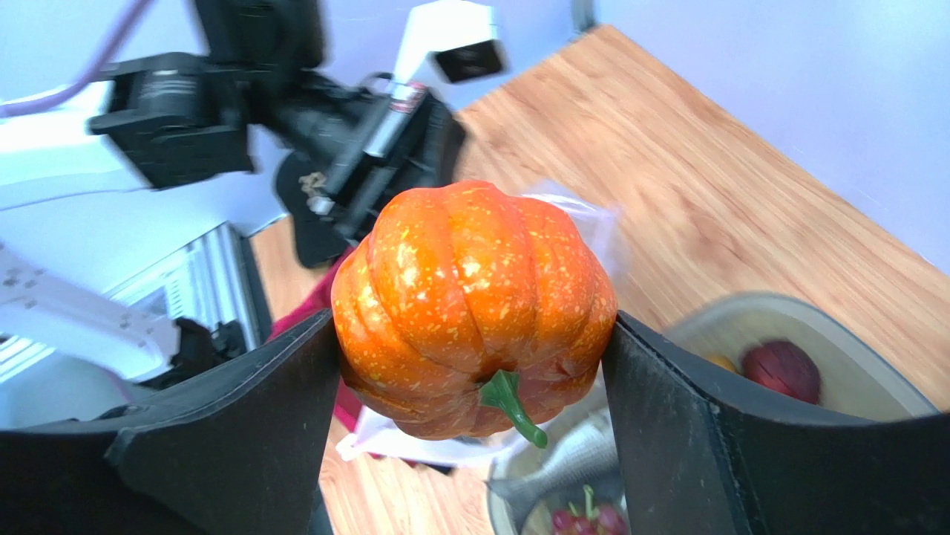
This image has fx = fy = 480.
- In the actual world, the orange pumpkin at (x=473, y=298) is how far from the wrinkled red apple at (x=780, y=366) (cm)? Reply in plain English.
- Somewhere around 43.7 cm.
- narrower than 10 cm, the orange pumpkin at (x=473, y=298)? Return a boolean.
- true
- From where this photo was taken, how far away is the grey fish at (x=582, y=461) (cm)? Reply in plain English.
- 45.8 cm from the camera.
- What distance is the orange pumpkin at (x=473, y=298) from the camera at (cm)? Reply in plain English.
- 11.4 cm, roughly.
